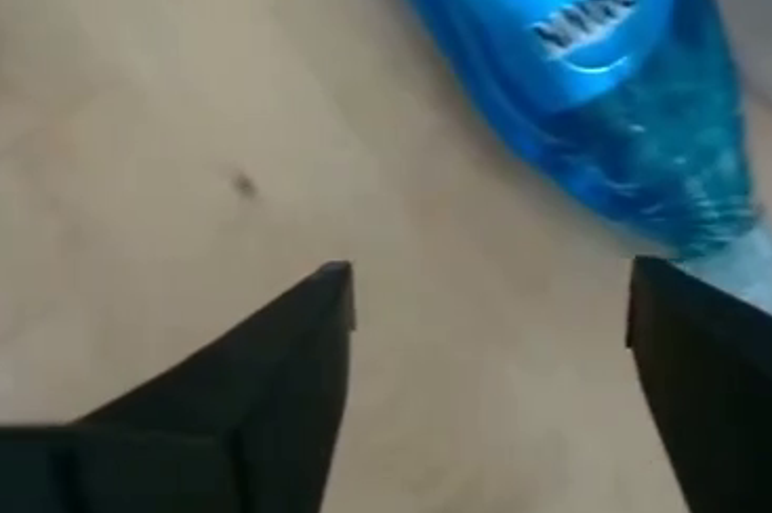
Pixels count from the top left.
what sideways move puts the gripper in line with the blue bottle at (x=598, y=53)?
35 millimetres right
Compute the distance along the gripper's forward axis from the finger tips to the blue bottle at (x=598, y=53).
About 77 millimetres
Where does the blue bottle at (x=598, y=53) lie vertically with respect to the gripper's line of approach, according to the wrist camera?
23 millimetres up
